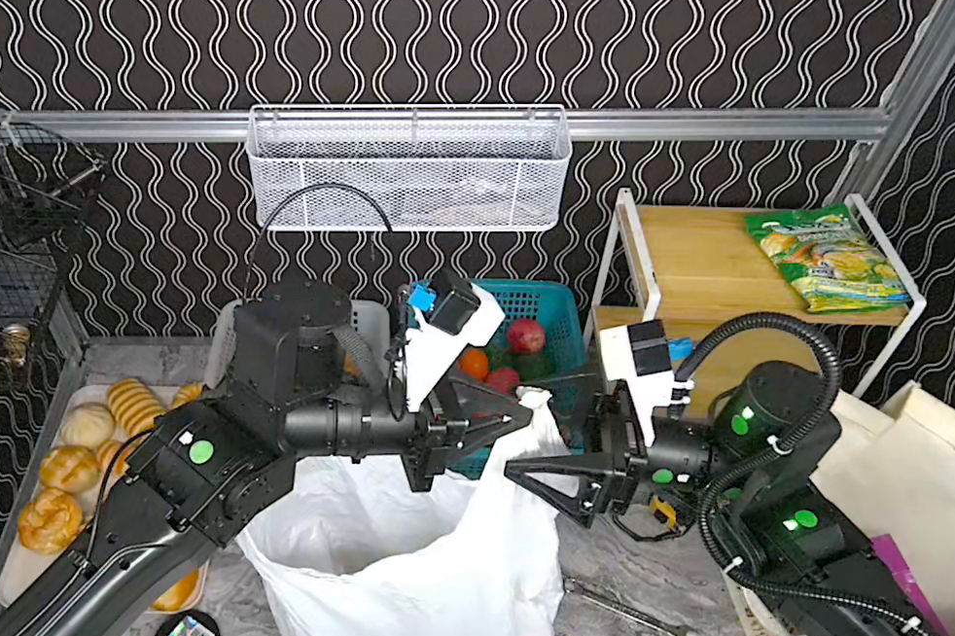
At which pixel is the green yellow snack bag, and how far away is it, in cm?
(833, 266), 80.0 cm
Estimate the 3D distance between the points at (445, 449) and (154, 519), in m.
0.19
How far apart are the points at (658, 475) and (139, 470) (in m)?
0.39
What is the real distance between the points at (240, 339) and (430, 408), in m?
0.14
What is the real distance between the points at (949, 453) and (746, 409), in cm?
44.0
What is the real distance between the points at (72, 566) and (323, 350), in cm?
19.5
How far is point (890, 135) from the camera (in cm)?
94.0
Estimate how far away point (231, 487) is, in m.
0.44
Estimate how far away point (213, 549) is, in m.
0.46
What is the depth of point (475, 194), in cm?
97.7
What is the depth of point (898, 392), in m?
0.80
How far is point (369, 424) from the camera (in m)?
0.50
